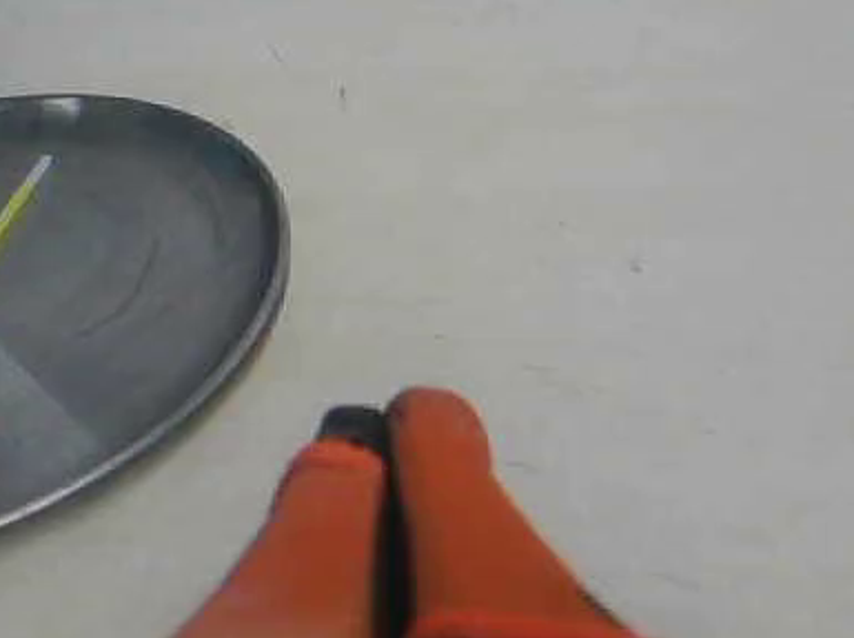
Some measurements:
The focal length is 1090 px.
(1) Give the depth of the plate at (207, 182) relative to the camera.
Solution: ~45.1cm
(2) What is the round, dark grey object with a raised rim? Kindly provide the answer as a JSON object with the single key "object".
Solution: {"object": "metal plate or tray"}
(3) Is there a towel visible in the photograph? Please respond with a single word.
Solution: No
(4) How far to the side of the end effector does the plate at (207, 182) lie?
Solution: left: 6.9cm
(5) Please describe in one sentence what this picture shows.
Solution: Two orange gripper fingers are held together above a pale surface, beside a round, dark grey metal plate or tray on which a thin yellow and white object is partly visible.
